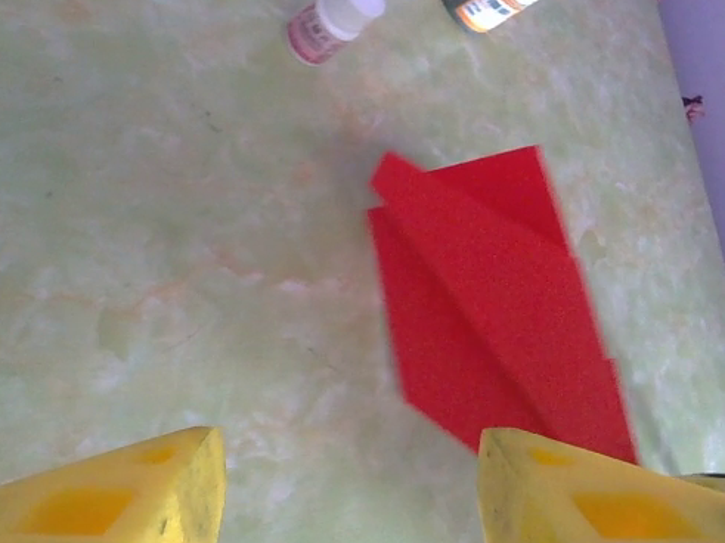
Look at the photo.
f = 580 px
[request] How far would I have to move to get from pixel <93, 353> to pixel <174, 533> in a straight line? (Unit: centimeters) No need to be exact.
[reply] Estimated: 16 centimeters.
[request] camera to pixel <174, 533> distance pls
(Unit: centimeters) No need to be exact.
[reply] It's roughly 7 centimeters from the lens.
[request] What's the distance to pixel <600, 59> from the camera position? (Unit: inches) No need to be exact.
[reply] Pixel <600, 59> sits about 22 inches away.
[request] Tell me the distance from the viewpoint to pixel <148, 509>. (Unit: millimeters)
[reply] That's 66 millimeters.
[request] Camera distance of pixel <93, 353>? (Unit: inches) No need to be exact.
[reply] Roughly 8 inches from the viewpoint.
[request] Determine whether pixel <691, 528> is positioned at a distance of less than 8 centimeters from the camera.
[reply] yes
